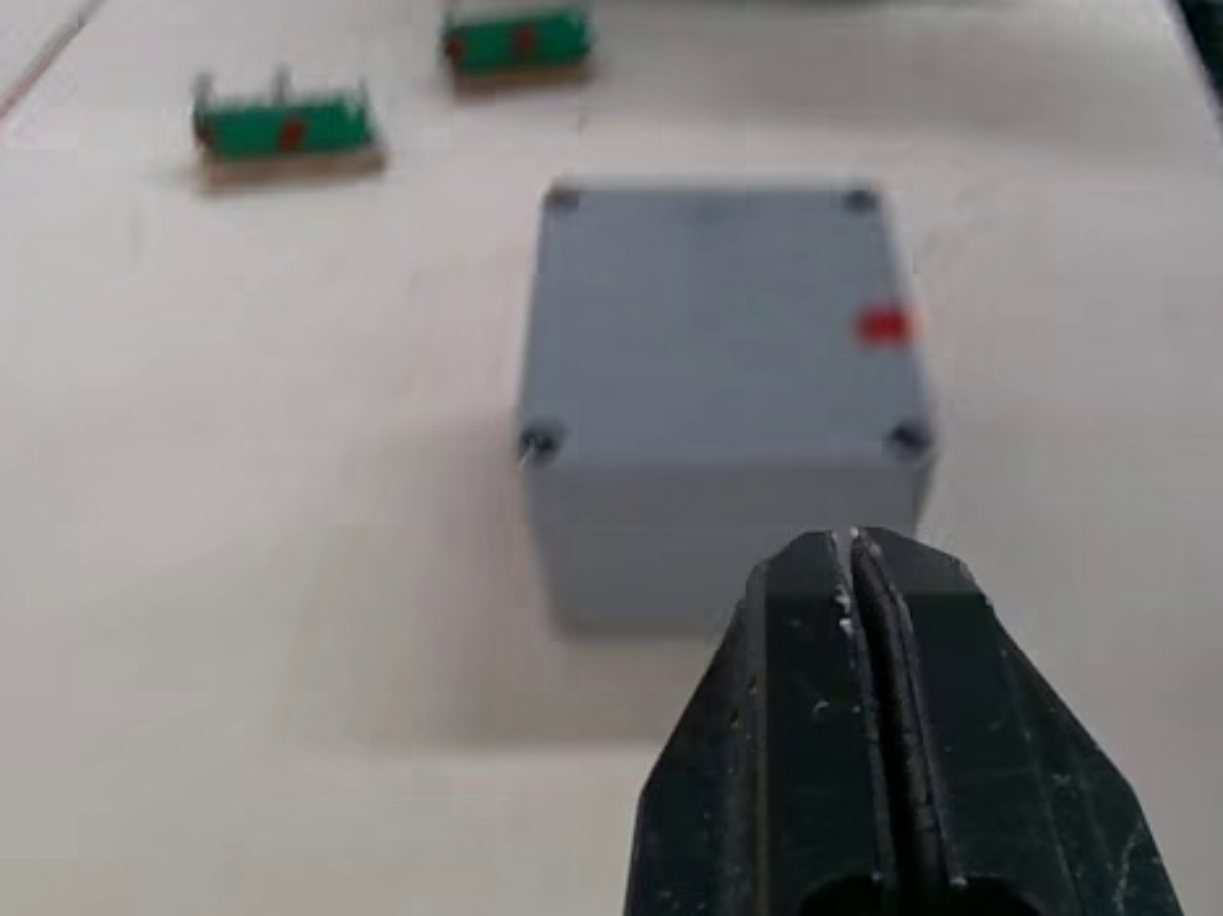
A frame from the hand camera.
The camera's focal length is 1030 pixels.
- Find the true width of the lid. I need it in cm. Return JSON.
- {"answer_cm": 7.0}
